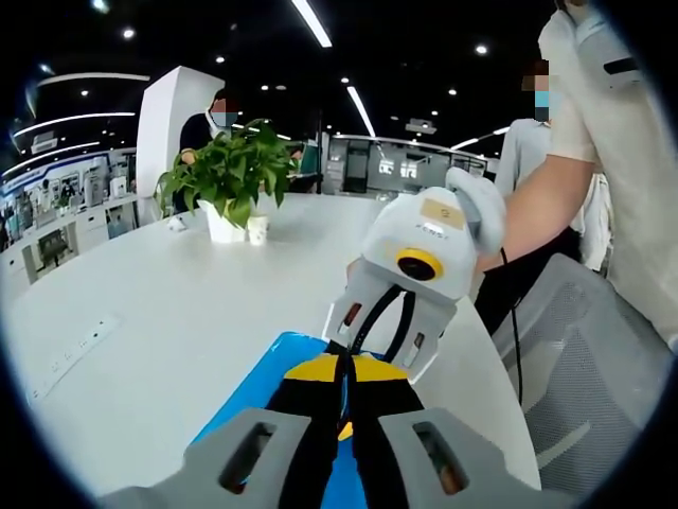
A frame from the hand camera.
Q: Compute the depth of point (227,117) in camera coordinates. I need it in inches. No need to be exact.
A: 42 inches
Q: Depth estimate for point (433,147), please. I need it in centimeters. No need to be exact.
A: 447 centimeters
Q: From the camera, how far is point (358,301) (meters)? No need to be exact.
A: 0.16 meters
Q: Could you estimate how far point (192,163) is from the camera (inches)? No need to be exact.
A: 17 inches
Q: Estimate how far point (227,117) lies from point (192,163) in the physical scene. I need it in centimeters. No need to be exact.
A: 99 centimeters
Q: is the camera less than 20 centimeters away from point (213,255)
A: no
